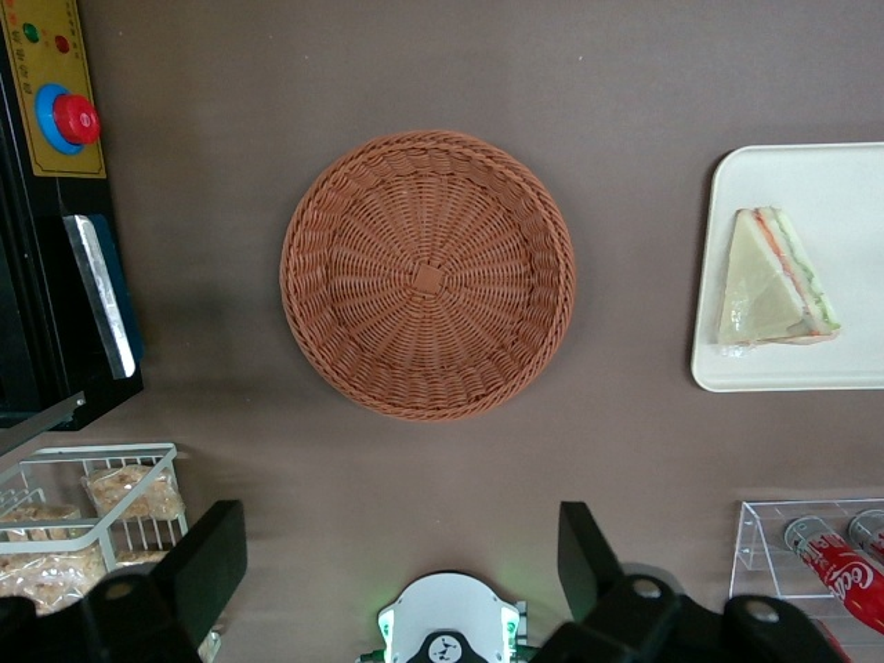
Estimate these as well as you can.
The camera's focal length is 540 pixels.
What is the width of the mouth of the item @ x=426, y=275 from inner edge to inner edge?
27.4 cm

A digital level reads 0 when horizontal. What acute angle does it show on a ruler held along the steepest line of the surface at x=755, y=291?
78°

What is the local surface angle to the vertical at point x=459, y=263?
88°

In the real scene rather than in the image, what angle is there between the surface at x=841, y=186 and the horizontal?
1°

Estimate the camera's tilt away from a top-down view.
17°

